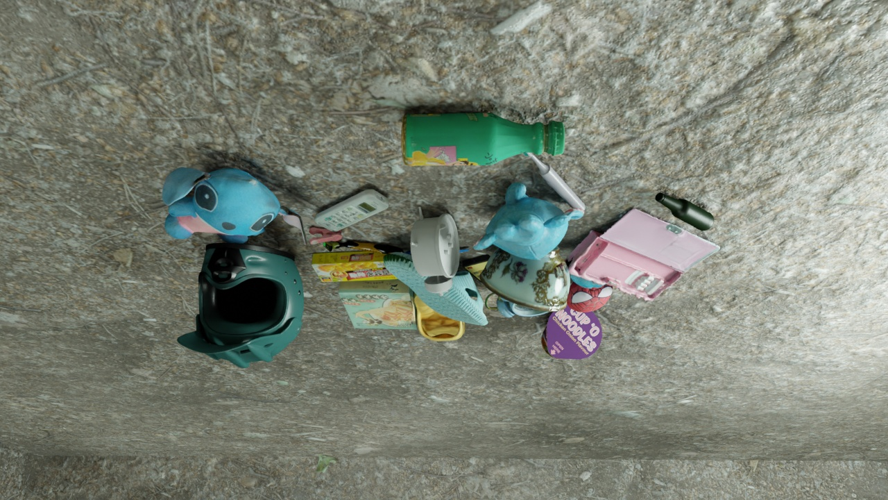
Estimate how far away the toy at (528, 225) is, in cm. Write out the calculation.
Endpoints: (520, 182), (480, 250)
Physical size ≈ 12.0 cm
Apparent size = √((520 - 480)² + (250 - 182)²) = 79 px
Focal length ≈ 640 px
Depth = focal length × physical size / apparent size = 640 × 12.0 / 79 = 97.2 cm
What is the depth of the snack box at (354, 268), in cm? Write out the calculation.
Endpoints: (313, 268), (384, 264)
Physical size ≈ 13.6 cm
Apparent size = √((384 - 313)² + (268 - 264)²) = 71 px
Depth = focal length × physical size / apparent size = 640 × 13.6 / 71 = 122.6 cm
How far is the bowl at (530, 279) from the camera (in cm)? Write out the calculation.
Endpoints: (480, 279), (570, 279)
Physical size ≈ 15.5 cm
Apparent size = 570 - 480 = 90 px
Depth = focal length × physical size / apparent size = 640 × 15.5 / 90 = 110.2 cm
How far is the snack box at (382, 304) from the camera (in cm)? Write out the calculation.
Endpoints: (342, 303), (413, 303)
Physical size ≈ 14.8 cm
Apparent size = 413 - 342 = 71 px
Depth = focal length × physical size / apparent size = 640 × 14.8 / 71 = 133.4 cm
